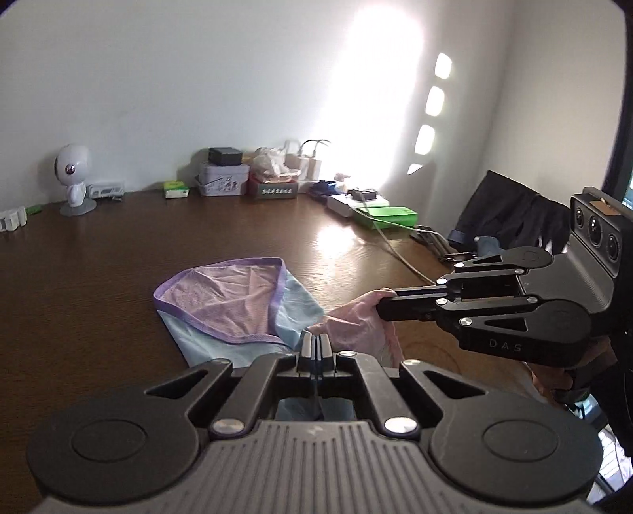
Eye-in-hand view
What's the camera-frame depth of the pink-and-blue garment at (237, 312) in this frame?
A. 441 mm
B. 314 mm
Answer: B
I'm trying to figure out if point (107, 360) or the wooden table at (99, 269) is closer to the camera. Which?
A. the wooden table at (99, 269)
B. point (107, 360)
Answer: B
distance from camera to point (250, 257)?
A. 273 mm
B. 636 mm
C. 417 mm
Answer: C
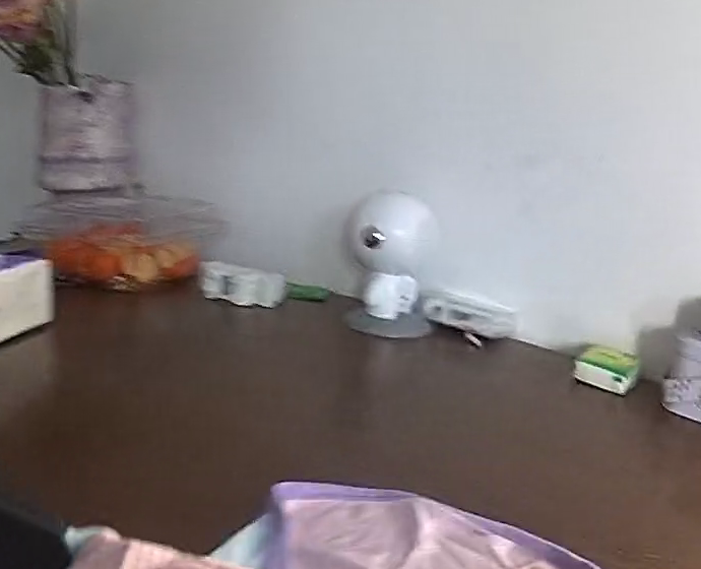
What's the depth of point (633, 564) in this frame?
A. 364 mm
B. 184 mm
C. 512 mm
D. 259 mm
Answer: A
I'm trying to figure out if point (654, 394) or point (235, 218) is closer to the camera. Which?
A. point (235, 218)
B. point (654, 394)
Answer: B
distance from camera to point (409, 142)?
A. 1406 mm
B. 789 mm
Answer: B
